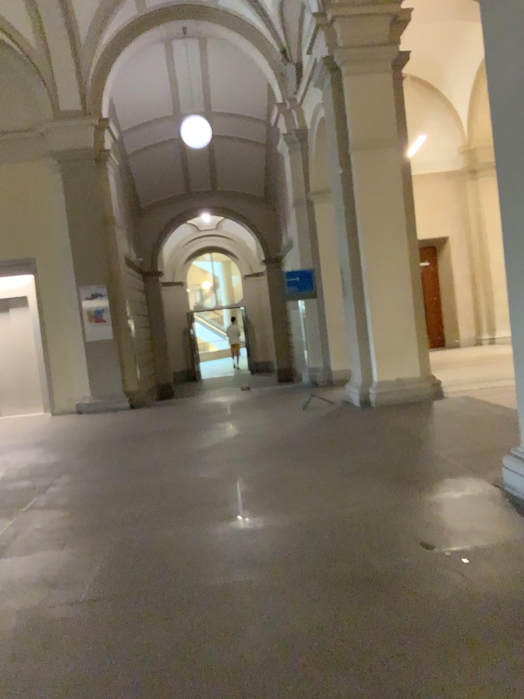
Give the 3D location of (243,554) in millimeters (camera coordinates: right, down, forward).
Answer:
(-104, 1069, 3027)

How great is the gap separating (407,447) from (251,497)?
1494mm

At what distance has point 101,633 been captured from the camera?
2381mm

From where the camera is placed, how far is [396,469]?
4.22 metres

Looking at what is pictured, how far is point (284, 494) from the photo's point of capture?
3.97m

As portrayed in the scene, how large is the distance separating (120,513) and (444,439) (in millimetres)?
2659

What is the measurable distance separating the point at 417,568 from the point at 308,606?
0.57 meters

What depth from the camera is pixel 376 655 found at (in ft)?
6.63

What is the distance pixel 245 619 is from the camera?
2.35 meters

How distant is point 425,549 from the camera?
2838 millimetres

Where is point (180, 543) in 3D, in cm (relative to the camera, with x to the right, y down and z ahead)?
(-46, 109, 327)

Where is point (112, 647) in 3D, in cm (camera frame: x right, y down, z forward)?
(-59, 116, 227)

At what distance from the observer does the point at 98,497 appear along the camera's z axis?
14.2 feet

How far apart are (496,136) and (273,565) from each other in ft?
8.60

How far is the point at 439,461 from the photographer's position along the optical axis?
14.0 feet

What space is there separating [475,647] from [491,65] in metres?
2.93

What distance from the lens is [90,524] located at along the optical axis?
148 inches
